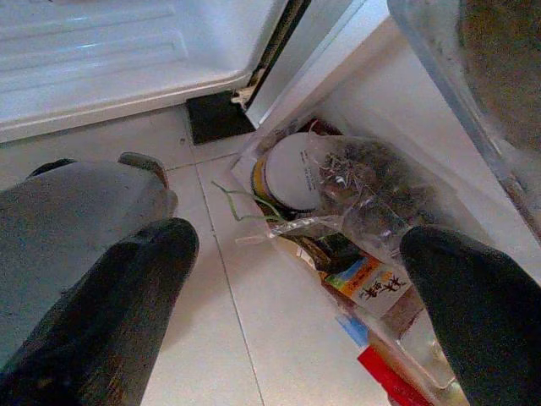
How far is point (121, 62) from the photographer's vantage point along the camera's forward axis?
16.86 inches

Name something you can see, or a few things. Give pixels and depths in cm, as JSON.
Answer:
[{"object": "tiled floor", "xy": [237, 321], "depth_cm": 53.1}]

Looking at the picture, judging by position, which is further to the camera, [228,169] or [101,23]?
[228,169]

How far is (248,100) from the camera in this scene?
1.611ft

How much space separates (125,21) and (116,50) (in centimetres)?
3.8

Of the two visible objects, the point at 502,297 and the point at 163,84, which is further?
the point at 163,84

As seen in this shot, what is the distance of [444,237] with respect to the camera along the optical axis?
0.09 m

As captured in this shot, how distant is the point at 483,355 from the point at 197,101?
483 mm

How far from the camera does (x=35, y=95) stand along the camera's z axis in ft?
1.35

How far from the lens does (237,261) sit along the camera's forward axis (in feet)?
1.76

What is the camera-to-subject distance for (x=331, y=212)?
1.075 feet

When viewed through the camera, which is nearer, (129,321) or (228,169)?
(129,321)

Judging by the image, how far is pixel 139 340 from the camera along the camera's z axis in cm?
6.8

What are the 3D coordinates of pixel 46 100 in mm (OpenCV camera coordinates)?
(-272, -116, 414)

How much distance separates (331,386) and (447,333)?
54.1cm

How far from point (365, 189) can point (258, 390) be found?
0.40 m

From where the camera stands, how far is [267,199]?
1.268ft

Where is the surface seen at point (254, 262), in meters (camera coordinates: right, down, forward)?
(-0.024, 0.105, 0.541)
